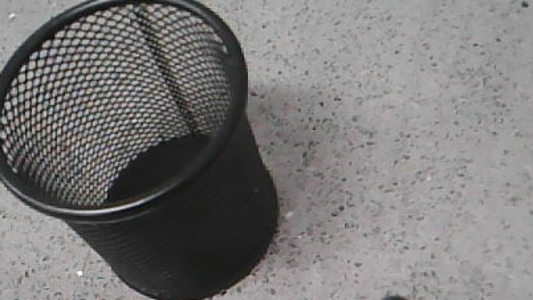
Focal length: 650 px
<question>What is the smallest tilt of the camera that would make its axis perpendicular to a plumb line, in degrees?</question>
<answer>~58°</answer>
